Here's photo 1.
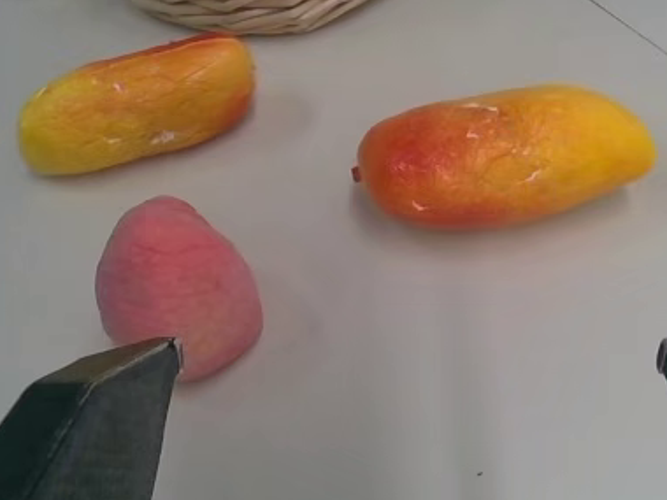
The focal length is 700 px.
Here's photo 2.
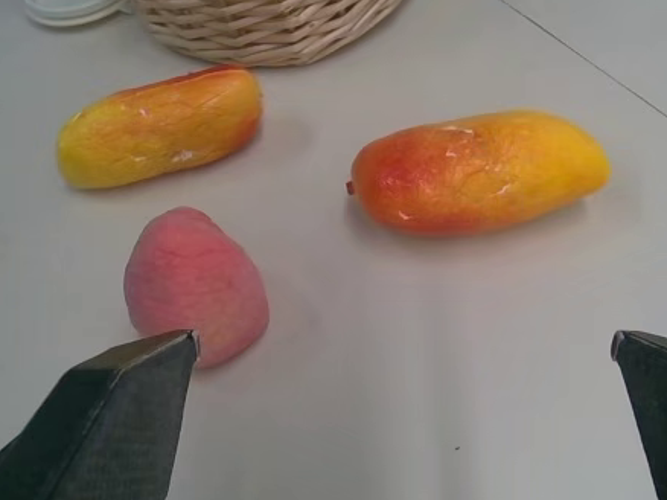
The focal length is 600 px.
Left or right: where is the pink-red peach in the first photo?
Left.
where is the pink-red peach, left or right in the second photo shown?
Left.
